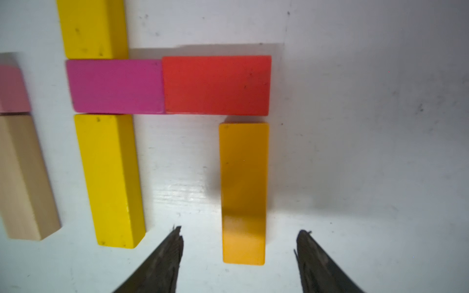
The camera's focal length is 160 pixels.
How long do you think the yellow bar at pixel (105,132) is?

The longest measurement of the yellow bar at pixel (105,132) is around 89 millimeters.

